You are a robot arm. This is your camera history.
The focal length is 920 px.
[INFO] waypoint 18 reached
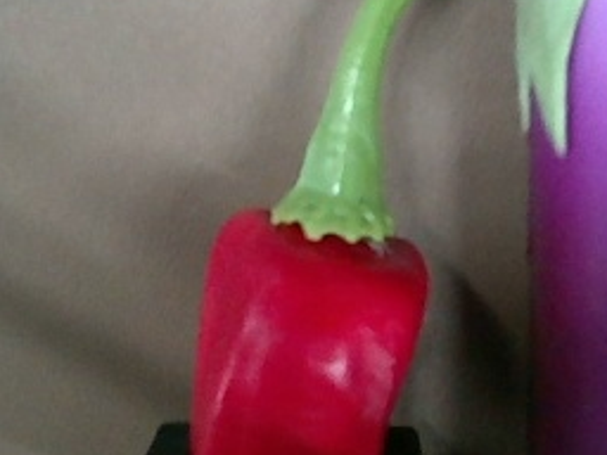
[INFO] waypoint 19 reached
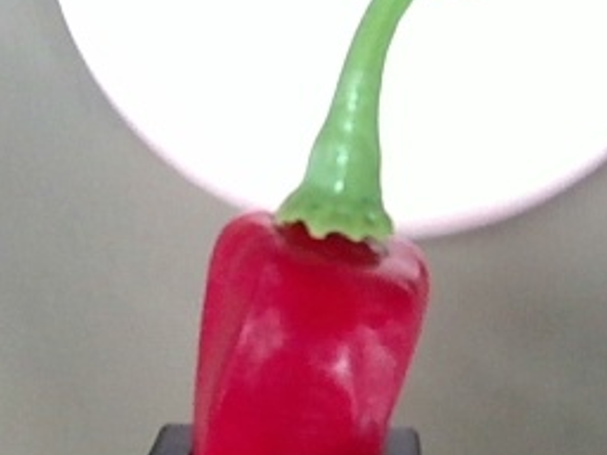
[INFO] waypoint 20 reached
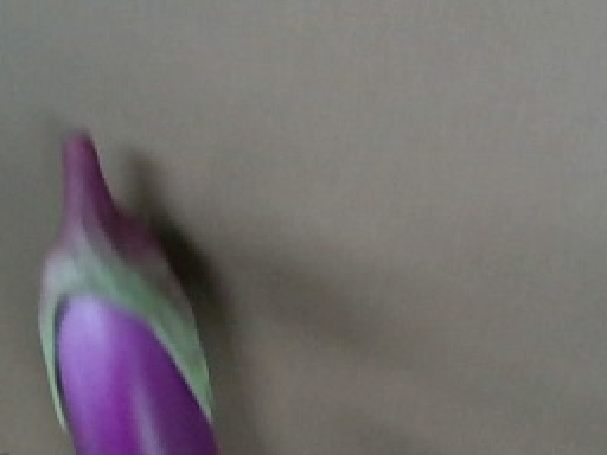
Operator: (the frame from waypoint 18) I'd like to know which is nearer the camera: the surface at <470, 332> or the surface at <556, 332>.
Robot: the surface at <556, 332>
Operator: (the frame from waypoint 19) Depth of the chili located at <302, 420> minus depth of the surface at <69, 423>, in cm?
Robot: -17.9 centimetres
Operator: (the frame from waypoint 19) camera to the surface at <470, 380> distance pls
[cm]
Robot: 29.2 centimetres
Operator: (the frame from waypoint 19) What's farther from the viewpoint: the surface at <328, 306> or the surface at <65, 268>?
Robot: the surface at <65, 268>
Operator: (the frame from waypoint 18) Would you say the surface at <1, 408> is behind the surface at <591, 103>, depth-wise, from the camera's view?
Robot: yep
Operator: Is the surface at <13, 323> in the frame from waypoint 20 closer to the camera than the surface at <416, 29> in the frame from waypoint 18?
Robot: nope
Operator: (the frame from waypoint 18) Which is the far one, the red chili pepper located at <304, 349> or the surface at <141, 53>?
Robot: the surface at <141, 53>
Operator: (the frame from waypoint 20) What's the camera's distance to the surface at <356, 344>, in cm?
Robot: 25.6 centimetres
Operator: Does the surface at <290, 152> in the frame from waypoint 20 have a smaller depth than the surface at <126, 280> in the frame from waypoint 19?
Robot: yep
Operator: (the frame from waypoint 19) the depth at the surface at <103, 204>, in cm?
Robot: 29.9 centimetres
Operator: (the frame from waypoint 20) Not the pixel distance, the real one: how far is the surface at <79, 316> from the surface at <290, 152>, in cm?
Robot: 6.9 centimetres
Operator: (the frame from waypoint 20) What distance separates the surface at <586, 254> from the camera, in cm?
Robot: 24.2 centimetres
